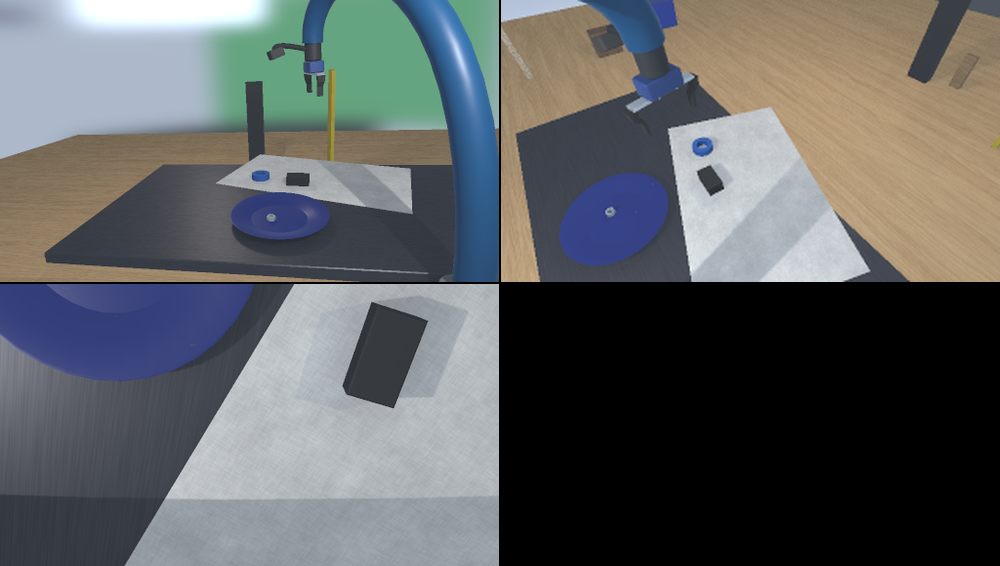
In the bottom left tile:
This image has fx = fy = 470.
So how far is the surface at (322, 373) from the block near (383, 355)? ~2.3 in
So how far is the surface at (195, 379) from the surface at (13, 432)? ~6.7 in
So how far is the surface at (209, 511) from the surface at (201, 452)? ~2.4 in
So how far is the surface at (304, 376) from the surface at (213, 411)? ~3.4 in
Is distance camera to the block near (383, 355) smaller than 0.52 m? Yes
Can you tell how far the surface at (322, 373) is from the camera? ~15.7 in
